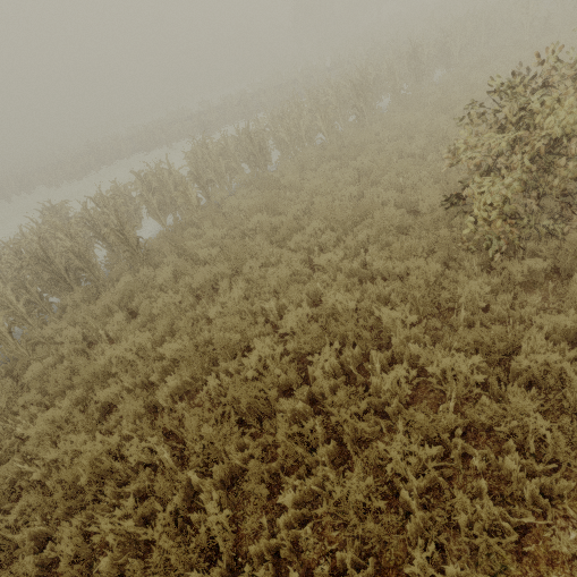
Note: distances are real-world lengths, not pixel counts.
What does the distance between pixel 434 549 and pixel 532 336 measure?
2422mm

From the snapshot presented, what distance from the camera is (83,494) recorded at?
193 inches

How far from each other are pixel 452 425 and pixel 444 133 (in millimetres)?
8729

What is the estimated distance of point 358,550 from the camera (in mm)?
3373

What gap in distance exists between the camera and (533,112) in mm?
4886

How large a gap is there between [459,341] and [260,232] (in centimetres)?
598

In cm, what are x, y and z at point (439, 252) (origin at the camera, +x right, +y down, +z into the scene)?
(249, -60, 587)

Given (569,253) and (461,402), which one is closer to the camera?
(461,402)

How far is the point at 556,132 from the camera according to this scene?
4.40 metres

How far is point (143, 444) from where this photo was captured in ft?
16.1

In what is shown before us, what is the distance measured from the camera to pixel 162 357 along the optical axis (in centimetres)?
658

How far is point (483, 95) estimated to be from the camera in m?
11.1

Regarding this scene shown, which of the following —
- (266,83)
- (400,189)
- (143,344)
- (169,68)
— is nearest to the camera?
(143,344)

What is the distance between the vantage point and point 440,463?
3479 millimetres

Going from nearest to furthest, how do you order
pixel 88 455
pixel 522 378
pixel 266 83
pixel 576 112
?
pixel 522 378 < pixel 576 112 < pixel 88 455 < pixel 266 83

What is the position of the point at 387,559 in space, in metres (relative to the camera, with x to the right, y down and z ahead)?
(0.91, 2.49, 3.28)

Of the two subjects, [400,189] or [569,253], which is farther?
[400,189]

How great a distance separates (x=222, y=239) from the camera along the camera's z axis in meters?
9.42

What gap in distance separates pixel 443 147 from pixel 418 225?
310cm

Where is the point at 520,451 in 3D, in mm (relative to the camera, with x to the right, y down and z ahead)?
(2366, 1657, 3565)

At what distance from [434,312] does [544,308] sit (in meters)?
1.42

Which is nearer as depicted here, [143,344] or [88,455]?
[88,455]
